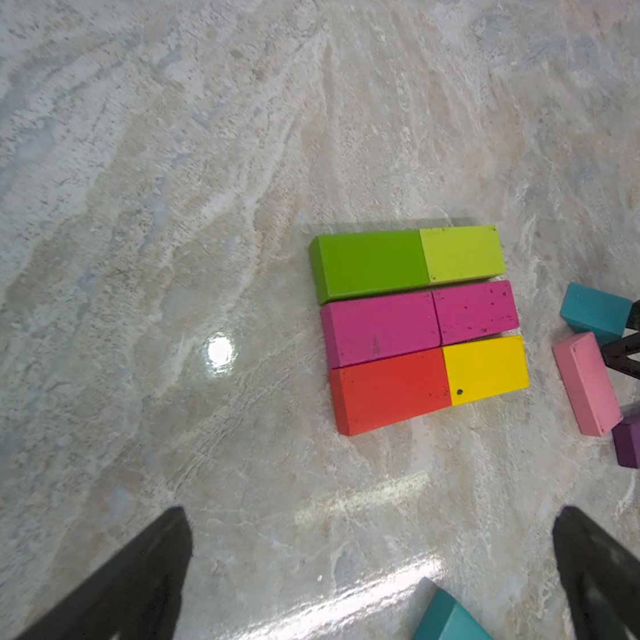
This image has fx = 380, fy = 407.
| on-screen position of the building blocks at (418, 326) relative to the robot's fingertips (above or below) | above |
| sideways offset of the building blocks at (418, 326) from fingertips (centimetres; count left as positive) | -2.3 |
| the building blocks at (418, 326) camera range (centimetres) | 20.0 |
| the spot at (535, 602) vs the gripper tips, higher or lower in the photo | lower |
